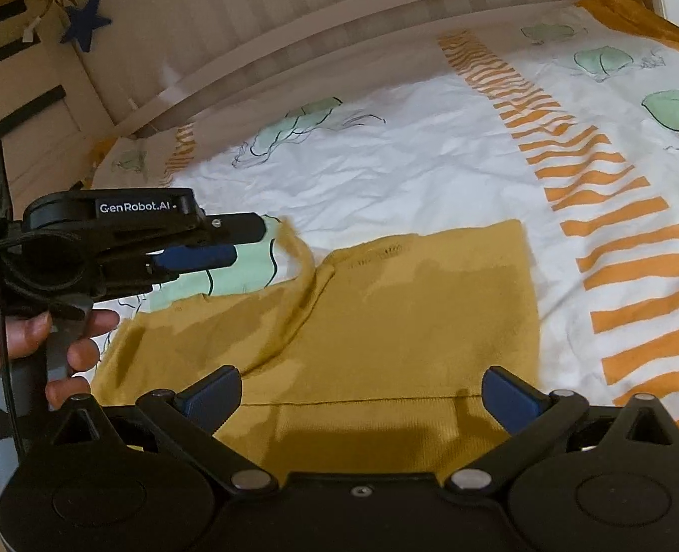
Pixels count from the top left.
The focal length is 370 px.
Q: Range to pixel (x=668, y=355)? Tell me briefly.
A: 13.8 cm or so.
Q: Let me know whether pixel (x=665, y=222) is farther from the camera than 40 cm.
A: no
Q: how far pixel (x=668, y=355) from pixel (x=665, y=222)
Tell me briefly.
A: Around 11.7 cm, point to point.
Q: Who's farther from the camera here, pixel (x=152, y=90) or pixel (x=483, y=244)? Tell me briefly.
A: I'd go with pixel (x=152, y=90).
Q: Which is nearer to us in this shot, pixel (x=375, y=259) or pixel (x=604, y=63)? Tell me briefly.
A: Pixel (x=375, y=259) is closer.
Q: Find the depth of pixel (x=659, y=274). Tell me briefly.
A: That's 17.2 cm.
